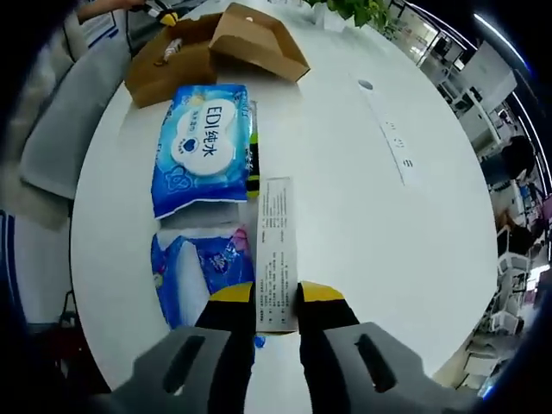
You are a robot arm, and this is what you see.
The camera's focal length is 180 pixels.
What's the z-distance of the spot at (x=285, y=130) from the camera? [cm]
around 23.8 cm
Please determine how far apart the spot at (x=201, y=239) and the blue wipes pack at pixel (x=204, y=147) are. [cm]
around 9.7 cm
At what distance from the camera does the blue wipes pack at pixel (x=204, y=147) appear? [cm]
around 17.4 cm
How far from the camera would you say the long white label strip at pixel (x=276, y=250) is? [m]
around 0.117 m
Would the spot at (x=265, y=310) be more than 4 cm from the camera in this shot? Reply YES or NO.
YES
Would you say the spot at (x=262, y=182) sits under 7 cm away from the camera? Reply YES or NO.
NO
